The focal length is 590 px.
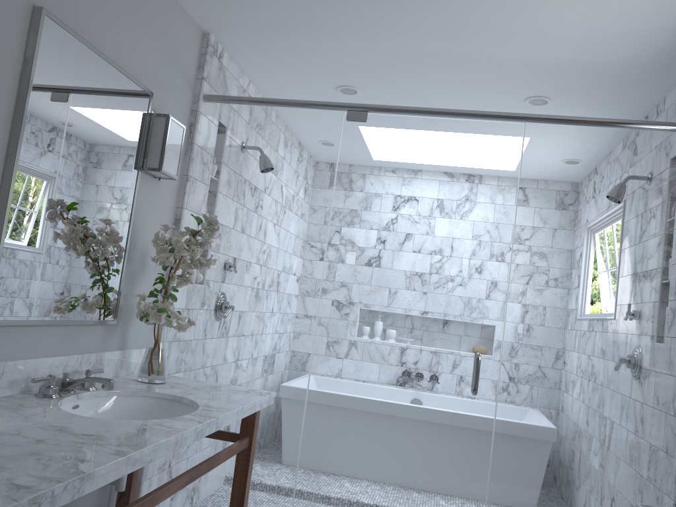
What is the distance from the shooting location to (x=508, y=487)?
17.4 feet

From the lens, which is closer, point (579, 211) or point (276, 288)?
point (276, 288)

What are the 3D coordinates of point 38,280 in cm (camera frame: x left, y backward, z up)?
(97, -190, -9)

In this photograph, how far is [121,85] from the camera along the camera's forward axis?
2234mm

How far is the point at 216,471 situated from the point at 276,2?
4.29 metres

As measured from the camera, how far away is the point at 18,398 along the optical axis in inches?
71.6

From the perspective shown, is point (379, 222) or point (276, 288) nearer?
point (276, 288)

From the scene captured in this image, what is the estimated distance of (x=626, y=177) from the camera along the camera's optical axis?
6135mm

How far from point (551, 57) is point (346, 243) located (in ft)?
15.8

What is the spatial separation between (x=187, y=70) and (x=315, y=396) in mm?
3780

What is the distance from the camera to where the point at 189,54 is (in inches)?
110

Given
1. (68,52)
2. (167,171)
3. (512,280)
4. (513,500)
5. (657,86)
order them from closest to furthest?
(68,52), (167,171), (657,86), (513,500), (512,280)

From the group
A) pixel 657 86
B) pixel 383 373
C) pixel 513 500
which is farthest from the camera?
pixel 383 373

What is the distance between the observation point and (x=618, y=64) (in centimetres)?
269

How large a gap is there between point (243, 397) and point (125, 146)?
1098 mm

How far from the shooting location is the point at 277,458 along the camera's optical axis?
5.85 m

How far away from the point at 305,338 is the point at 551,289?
2.95 m

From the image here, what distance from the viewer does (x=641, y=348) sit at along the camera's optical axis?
5.17 metres

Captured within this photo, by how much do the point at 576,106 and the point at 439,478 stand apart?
3553 mm

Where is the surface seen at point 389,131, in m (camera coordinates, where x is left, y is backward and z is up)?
(-0.71, -7.98, 1.66)

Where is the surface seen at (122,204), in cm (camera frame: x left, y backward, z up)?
(86, -233, 20)

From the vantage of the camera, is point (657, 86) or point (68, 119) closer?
point (68, 119)

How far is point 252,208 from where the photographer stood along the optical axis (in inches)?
261
